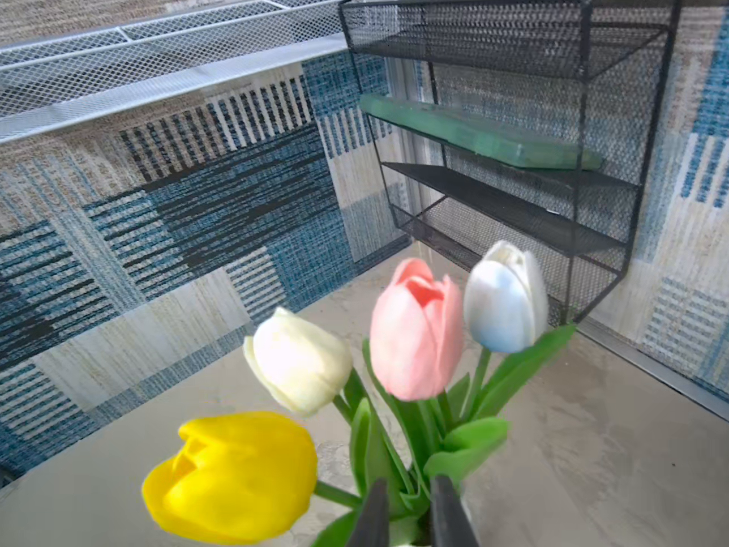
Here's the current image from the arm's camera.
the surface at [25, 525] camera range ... 483 millimetres
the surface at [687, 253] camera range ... 371 millimetres
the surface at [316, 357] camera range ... 157 millimetres
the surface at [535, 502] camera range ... 353 millimetres
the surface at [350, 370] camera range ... 175 millimetres
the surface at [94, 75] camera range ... 436 millimetres
